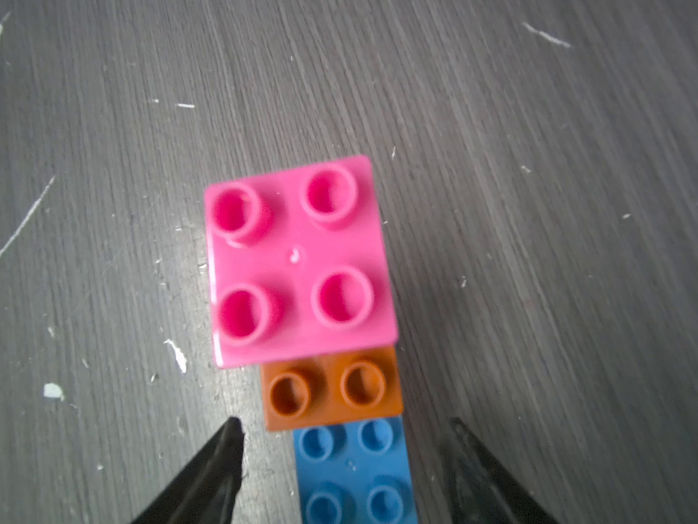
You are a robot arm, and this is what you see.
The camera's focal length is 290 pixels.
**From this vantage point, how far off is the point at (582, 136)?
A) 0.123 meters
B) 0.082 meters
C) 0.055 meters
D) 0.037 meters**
A

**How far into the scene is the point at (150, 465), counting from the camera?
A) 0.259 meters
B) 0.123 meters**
B

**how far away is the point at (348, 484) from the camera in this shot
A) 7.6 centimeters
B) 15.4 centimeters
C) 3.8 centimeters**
A

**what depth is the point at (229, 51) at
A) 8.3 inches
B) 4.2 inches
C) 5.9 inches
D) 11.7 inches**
C

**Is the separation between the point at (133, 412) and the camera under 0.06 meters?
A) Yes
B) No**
B

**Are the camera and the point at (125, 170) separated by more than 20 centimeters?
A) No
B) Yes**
A

